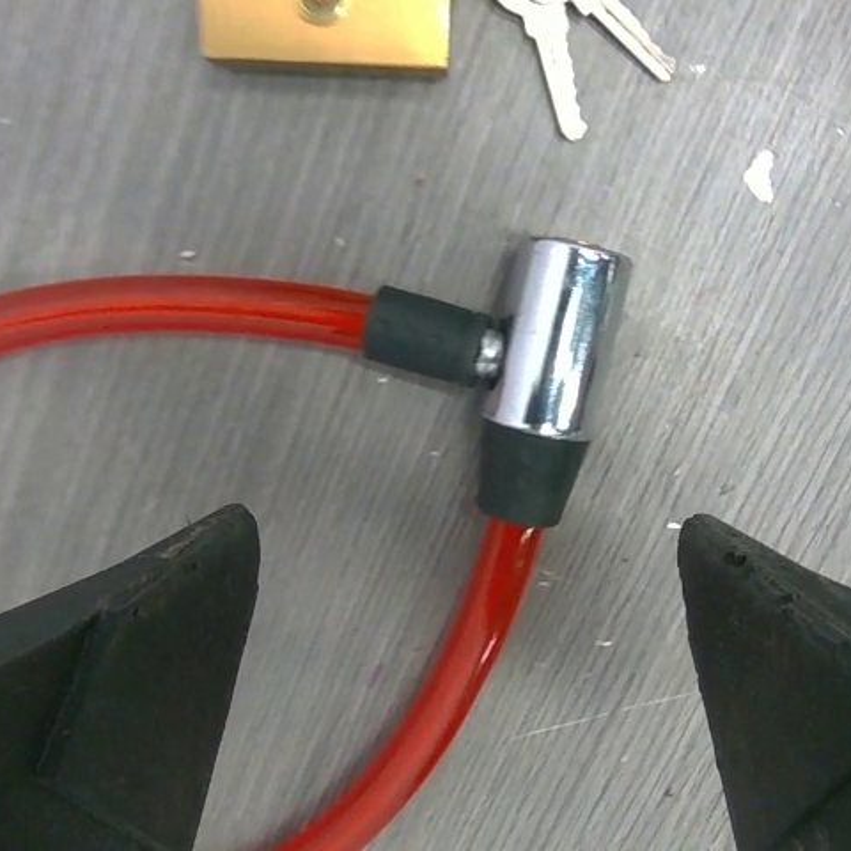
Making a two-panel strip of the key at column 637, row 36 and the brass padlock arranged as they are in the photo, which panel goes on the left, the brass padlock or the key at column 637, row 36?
The brass padlock
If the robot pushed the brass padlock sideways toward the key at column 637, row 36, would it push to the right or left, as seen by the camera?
Right
